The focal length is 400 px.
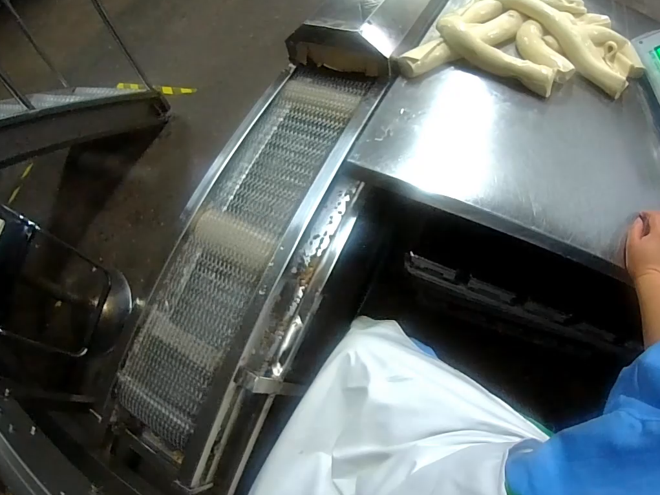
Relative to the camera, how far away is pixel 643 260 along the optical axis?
1.347 ft

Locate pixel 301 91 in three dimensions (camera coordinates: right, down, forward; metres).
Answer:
(-0.058, -0.281, 0.680)

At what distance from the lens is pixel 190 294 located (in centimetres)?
56.9

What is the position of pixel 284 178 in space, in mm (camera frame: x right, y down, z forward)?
(-72, -106, 614)

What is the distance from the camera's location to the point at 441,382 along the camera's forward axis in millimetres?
523

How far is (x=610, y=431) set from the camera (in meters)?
0.196

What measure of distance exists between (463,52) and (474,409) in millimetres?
565

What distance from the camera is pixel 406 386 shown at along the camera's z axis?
53.5cm

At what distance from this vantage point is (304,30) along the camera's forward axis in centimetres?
61.5

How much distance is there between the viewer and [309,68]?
0.687m

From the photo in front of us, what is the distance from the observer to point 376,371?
0.572 meters

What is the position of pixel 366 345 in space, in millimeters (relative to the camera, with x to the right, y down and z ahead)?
(56, 156, 619)

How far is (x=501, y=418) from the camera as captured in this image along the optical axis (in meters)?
0.456
